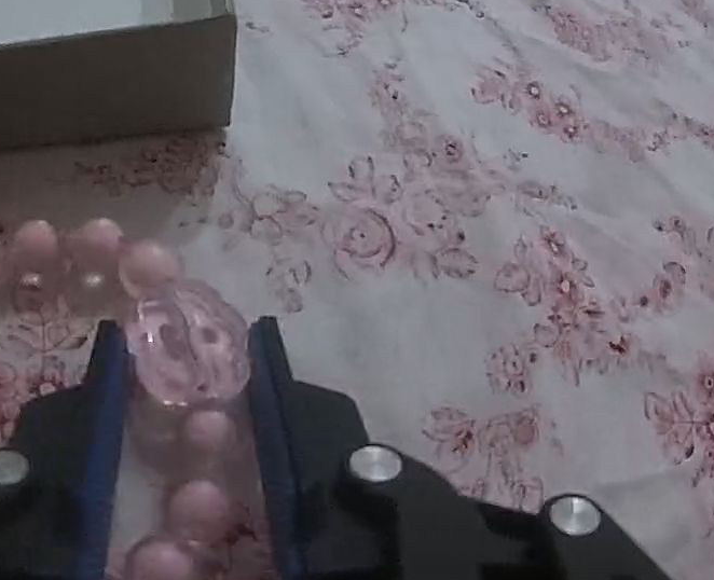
The scene depth at the surface at (531, 406) is 137 mm.
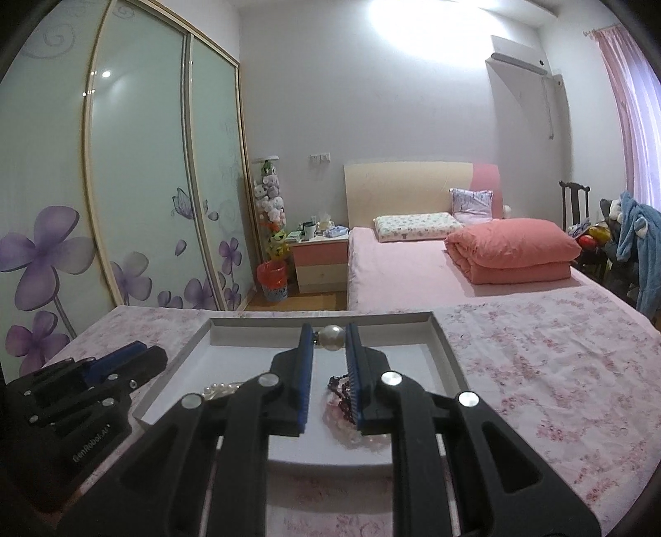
The scene depth at the surface at (333, 279) is 2068 mm.
